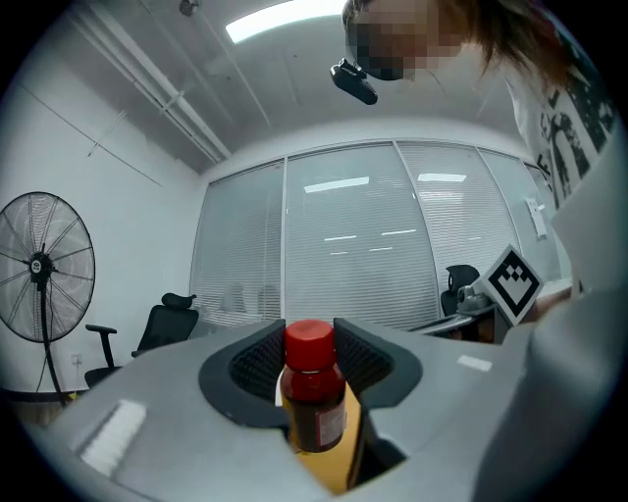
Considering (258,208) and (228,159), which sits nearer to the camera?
(258,208)

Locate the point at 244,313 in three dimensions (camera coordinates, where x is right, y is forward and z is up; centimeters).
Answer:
(-53.8, 108.2, -50.1)

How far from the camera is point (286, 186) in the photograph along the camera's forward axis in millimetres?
1283

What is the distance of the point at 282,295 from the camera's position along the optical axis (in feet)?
3.361

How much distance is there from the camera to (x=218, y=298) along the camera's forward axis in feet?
3.829

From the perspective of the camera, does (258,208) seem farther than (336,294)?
Yes

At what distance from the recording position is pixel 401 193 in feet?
3.420

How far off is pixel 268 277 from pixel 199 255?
88.1 centimetres

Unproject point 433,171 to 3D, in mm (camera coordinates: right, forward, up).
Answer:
(1099, 1025, 728)

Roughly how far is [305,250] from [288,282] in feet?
0.883

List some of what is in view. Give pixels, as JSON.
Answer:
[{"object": "bottle", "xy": [314, 386]}]

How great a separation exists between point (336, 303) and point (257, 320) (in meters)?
0.615

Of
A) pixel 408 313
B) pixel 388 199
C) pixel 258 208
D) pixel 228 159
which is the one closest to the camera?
pixel 408 313

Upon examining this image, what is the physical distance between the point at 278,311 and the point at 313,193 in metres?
0.983

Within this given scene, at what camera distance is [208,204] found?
1492 millimetres

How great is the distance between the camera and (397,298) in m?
0.881

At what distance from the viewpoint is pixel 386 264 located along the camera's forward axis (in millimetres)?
952

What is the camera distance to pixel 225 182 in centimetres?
151.8
